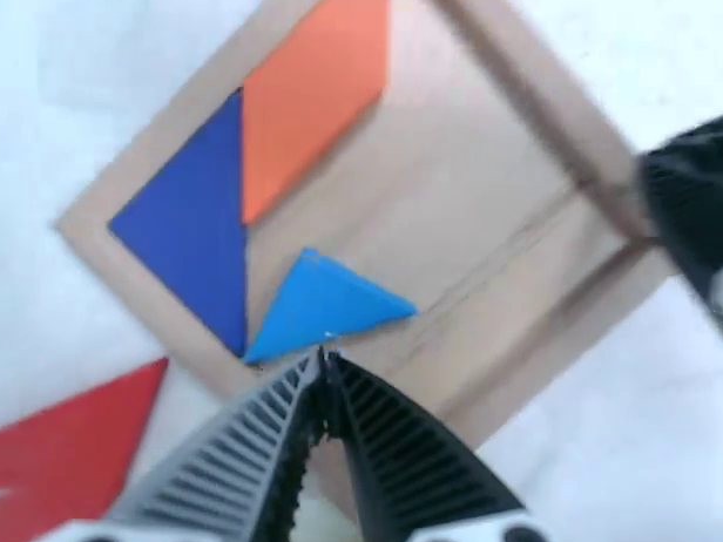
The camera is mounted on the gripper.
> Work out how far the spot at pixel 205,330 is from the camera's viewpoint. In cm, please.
Roughly 14.1 cm.
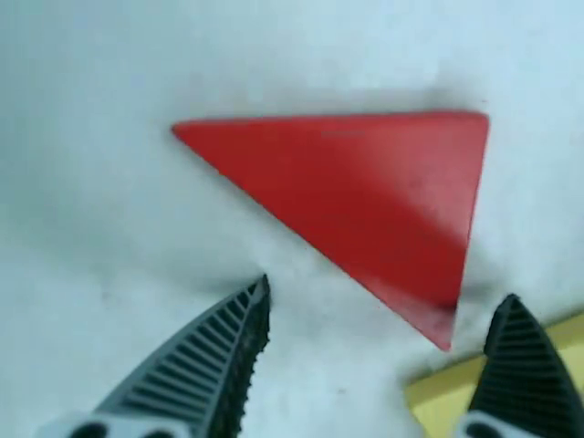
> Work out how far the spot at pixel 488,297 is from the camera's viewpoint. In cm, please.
Roughly 11.7 cm.
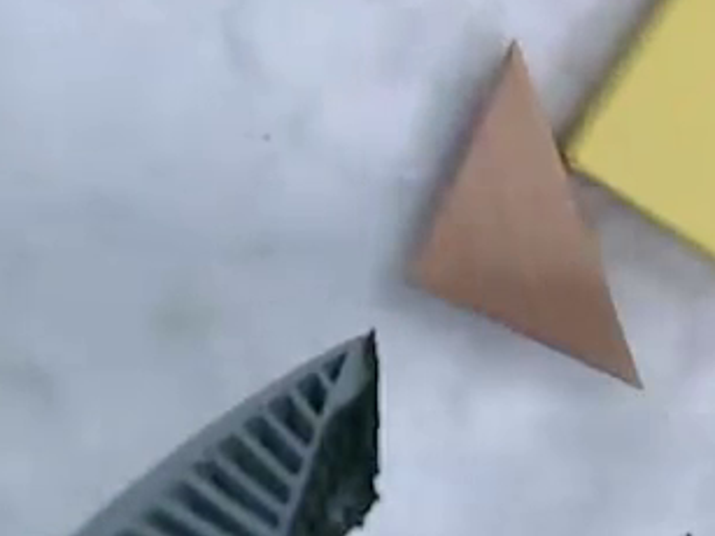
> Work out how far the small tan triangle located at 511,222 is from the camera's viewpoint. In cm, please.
Roughly 13.7 cm.
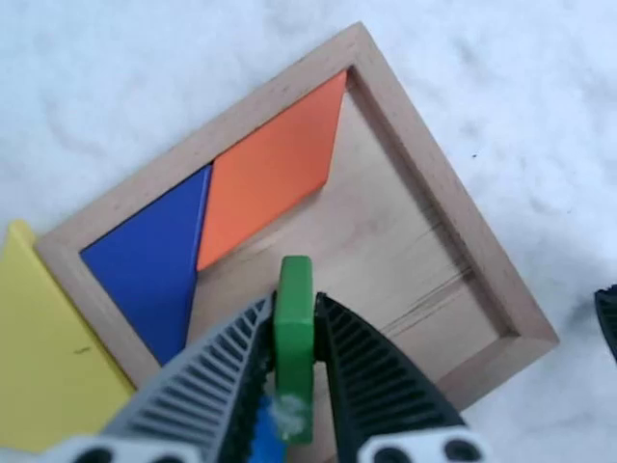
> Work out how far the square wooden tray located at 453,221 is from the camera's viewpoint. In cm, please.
Roughly 14.2 cm.
